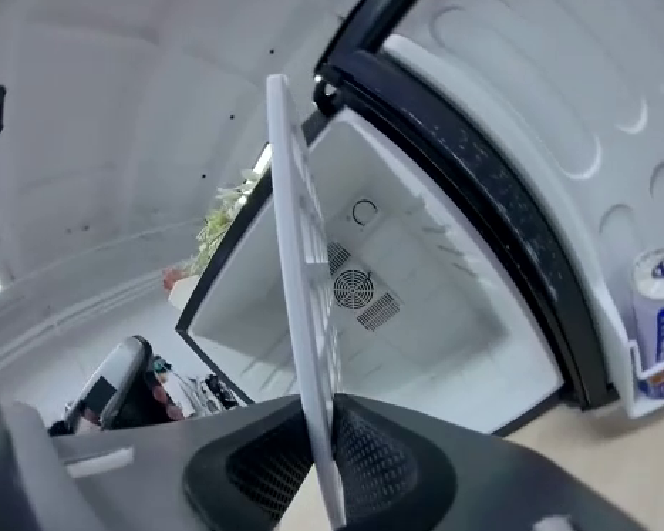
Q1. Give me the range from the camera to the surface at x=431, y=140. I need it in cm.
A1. Around 14 centimetres.

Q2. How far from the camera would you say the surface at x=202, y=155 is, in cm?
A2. Roughly 297 centimetres from the viewpoint.

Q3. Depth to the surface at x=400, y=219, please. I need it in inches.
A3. Estimated at 16 inches.

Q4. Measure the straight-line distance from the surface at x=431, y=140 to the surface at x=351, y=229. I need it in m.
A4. Somewhere around 0.29 metres.

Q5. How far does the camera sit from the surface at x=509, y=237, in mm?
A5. About 138 millimetres from the camera.

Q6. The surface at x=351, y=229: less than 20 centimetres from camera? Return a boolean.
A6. False

